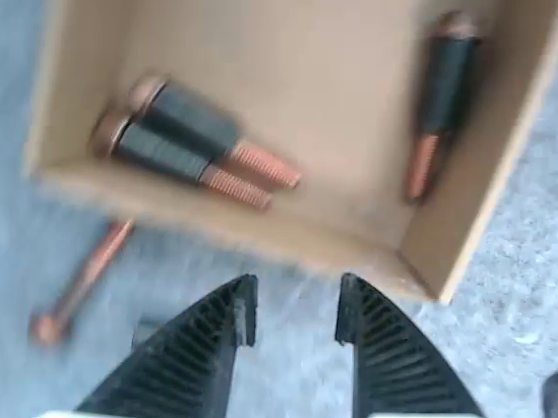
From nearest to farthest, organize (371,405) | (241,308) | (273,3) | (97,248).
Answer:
(371,405) < (241,308) < (273,3) < (97,248)

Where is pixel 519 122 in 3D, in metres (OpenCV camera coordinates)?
(0.077, -0.028, 0.141)

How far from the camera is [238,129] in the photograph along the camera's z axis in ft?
0.59

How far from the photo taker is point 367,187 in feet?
0.65

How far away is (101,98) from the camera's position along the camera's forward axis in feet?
0.59

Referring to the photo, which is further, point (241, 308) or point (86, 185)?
point (86, 185)

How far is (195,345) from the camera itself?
0.10 meters

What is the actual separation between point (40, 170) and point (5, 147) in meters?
0.07

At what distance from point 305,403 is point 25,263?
6.02 inches

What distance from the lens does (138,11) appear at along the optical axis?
0.594ft

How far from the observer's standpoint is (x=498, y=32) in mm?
172

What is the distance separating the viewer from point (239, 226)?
0.17m

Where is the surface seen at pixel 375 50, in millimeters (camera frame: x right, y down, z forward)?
(40, -66, 184)

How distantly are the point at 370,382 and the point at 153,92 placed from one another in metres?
0.14

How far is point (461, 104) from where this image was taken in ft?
0.57

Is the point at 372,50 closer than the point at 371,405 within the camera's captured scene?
No

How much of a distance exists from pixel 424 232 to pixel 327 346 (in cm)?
7.8

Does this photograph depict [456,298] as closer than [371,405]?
No

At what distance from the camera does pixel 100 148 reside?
0.18 meters

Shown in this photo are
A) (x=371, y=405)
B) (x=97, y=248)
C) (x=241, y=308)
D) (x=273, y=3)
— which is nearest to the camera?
(x=371, y=405)

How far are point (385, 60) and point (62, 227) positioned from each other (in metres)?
0.16

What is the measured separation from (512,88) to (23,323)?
237 mm

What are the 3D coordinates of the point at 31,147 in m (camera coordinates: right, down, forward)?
(-0.080, -0.020, 0.147)
